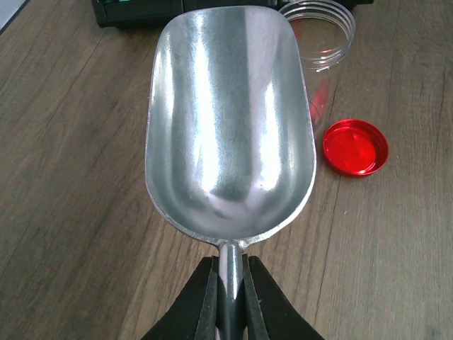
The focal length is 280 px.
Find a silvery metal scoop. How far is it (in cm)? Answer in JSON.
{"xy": [230, 159], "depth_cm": 10.2}
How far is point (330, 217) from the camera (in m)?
0.27
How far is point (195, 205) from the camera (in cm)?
9.6
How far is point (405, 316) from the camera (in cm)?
22.9
